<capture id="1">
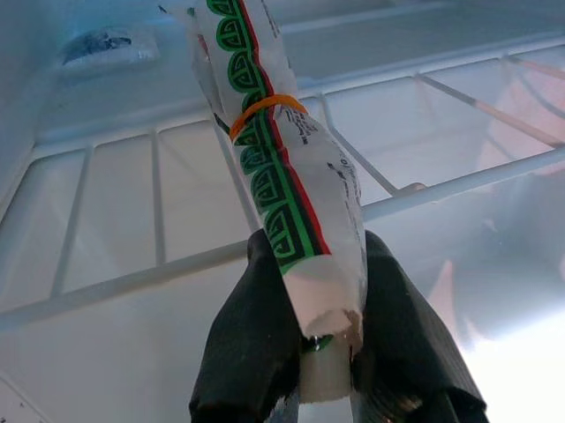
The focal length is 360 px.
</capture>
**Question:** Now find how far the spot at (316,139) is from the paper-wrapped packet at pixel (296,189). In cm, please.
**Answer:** 1.8

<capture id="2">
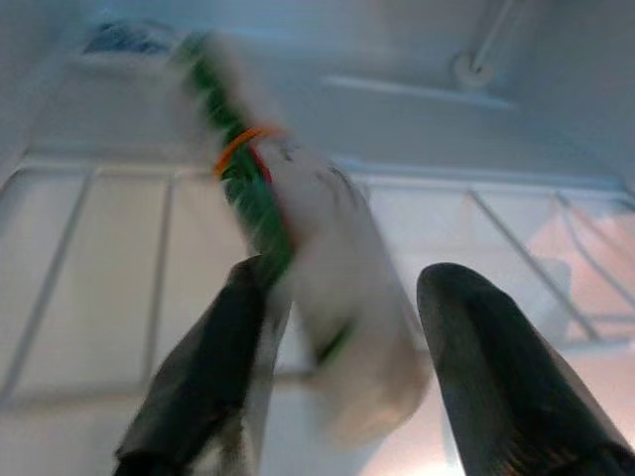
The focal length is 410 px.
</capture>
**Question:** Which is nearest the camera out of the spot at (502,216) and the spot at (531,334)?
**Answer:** spot at (531,334)

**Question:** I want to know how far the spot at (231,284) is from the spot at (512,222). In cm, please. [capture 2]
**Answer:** 18.3

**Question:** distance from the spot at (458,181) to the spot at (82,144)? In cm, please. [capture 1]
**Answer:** 16.1

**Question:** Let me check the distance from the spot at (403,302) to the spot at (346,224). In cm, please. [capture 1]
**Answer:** 1.7

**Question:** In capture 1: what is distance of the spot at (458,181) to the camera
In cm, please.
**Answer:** 11.9

